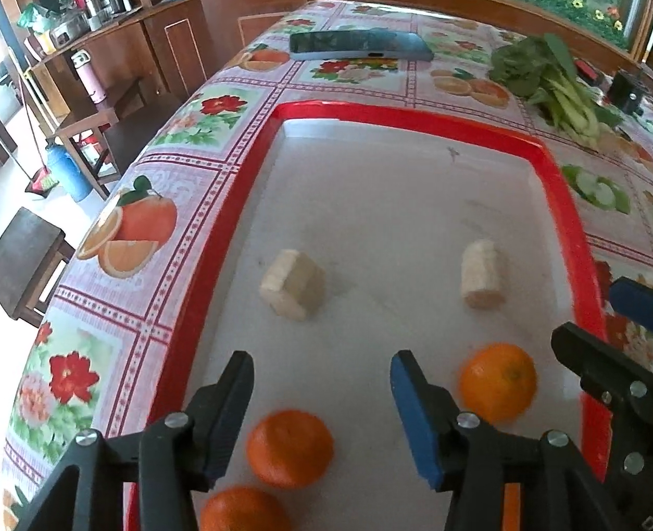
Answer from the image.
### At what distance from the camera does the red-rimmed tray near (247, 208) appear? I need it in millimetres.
The camera is 181 mm from the red-rimmed tray near (247, 208).

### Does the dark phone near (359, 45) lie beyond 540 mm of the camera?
No

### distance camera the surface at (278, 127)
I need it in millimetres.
Around 211 mm.

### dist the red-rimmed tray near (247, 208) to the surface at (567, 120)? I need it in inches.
roughly 12.3 in

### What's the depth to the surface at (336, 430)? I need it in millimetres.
Roughly 128 mm from the viewpoint.

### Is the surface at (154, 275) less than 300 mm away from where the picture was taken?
Yes

